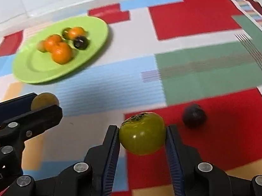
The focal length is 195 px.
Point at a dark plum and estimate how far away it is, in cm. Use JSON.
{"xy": [194, 115], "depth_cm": 20.3}
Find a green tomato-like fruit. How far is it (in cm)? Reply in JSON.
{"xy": [142, 136], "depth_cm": 10.9}
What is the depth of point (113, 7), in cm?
46.0
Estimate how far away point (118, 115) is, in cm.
24.4
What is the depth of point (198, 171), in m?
0.07
